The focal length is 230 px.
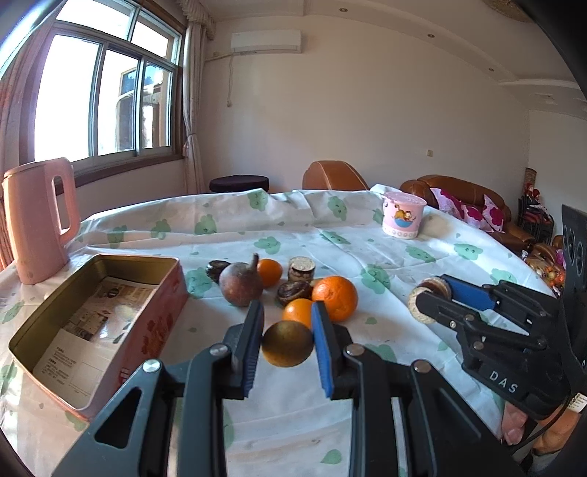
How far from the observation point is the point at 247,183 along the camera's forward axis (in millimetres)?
2002

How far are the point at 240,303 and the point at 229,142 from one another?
249.0 cm

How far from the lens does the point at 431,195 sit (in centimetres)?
203.3

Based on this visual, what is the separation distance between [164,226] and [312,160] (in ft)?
7.380

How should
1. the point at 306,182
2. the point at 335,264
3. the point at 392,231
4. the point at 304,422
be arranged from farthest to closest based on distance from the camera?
the point at 306,182, the point at 392,231, the point at 335,264, the point at 304,422

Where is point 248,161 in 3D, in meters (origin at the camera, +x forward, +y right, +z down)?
(2.365, -0.435, -1.007)

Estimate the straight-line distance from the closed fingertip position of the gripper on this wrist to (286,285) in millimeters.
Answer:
113

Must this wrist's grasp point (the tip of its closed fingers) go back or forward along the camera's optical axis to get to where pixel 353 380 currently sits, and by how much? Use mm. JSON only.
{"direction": "back", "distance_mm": 64}

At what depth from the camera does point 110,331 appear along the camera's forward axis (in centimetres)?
17.1

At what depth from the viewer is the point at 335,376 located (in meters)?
0.069

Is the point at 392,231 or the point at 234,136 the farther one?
the point at 234,136

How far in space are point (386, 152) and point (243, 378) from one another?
2.763 meters

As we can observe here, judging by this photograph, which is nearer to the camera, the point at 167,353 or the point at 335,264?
the point at 167,353

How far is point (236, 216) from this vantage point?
0.430m

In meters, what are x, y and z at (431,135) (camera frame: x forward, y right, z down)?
(2.108, 1.813, -1.454)

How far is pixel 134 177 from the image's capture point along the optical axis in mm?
1331

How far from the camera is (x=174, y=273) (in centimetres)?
21.2

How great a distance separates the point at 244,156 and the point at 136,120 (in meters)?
1.294

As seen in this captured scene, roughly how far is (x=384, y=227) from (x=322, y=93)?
230.3cm

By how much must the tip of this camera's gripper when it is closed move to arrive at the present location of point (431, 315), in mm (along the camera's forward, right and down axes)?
(5, 106, 12)

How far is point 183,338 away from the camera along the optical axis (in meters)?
0.187

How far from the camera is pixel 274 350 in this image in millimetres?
101

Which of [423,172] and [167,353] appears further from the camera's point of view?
[423,172]

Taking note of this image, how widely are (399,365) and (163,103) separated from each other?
2517 mm

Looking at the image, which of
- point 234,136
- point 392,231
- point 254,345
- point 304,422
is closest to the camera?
point 254,345

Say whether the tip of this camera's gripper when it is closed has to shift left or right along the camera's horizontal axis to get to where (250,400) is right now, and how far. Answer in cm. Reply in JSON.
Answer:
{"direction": "left", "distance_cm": 2.7}

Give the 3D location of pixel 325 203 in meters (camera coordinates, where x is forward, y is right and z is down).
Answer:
(0.487, 0.085, -0.106)
